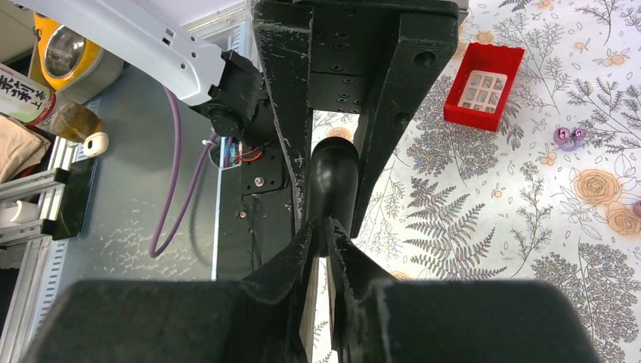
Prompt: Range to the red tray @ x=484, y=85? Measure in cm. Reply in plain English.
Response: 41.6 centimeters.

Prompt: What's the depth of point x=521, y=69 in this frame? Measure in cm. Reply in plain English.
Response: Depth: 40.7 centimeters.

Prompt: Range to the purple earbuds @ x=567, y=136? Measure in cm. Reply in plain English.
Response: About 35.4 centimeters from the camera.

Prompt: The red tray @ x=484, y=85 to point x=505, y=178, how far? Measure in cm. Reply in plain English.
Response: I'd say 12.8 centimeters.

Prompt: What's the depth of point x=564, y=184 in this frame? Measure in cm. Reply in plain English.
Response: Its depth is about 35.1 centimeters.

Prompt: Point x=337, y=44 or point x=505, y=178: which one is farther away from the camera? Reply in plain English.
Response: That would be point x=505, y=178.

